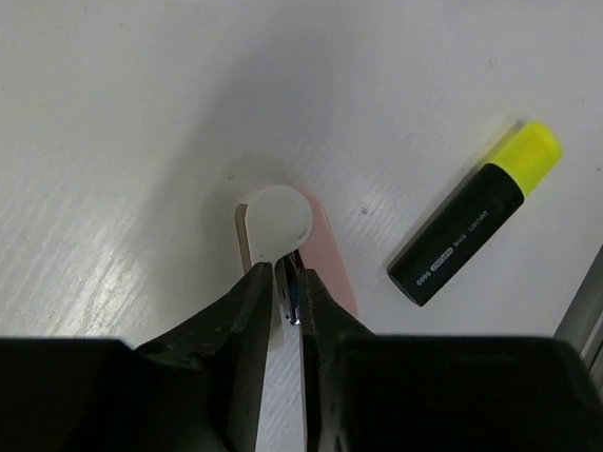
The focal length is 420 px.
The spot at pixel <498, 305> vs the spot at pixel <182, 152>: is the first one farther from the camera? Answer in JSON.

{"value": true}

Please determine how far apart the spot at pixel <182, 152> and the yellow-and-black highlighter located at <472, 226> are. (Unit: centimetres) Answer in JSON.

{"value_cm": 13.3}

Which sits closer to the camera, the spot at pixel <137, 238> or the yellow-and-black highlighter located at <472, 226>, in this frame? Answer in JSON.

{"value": "spot at pixel <137, 238>"}

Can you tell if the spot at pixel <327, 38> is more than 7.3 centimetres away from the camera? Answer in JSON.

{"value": true}

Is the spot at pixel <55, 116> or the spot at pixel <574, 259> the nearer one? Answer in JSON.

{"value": "spot at pixel <55, 116>"}

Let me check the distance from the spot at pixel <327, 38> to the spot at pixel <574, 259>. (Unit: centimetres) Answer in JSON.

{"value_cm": 18.0}

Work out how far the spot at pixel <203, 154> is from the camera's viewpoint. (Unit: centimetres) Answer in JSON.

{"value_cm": 16.9}

